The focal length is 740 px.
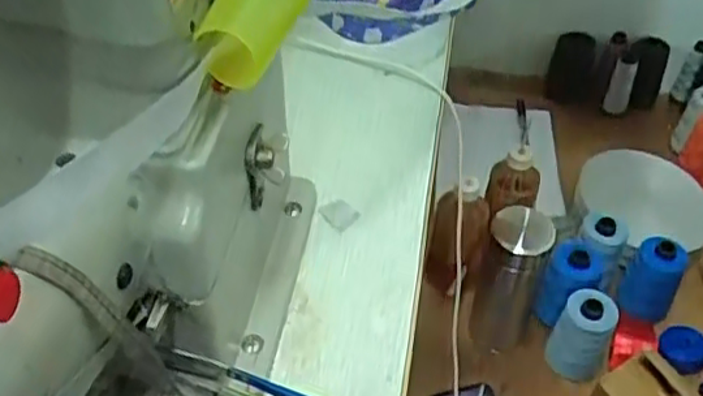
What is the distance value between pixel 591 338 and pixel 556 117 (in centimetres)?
30.7

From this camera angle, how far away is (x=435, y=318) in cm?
90.6

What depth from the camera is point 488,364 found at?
3.074ft

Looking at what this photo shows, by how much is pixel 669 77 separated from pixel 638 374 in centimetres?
42.2

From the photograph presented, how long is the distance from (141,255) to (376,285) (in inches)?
7.78

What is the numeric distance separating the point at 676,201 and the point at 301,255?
2.504 ft

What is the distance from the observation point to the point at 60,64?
31.1 cm

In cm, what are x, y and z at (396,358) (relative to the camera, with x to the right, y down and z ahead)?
(2.9, 10.4, 47.8)

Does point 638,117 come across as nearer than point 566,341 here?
No

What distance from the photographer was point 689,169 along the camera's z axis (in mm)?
1049

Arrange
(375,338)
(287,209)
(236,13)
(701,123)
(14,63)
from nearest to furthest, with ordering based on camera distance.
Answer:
(14,63) → (236,13) → (375,338) → (287,209) → (701,123)

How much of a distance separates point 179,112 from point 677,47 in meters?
0.793

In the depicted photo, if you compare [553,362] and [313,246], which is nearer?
[313,246]

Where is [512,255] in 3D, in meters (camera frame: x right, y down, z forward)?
(0.174, 0.063, 0.802)

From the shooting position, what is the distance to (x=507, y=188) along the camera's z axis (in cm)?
92.4

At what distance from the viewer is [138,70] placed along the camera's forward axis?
1.054 ft

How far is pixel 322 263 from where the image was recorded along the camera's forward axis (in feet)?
1.702

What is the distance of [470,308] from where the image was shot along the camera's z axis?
869 mm

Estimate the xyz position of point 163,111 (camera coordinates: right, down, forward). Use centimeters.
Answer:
(-8.4, -3.9, 33.2)

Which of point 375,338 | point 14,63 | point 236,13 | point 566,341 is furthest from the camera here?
point 566,341

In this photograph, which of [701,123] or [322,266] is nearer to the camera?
[322,266]

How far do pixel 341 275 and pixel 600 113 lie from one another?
2.210ft

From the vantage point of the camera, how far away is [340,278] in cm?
51.5
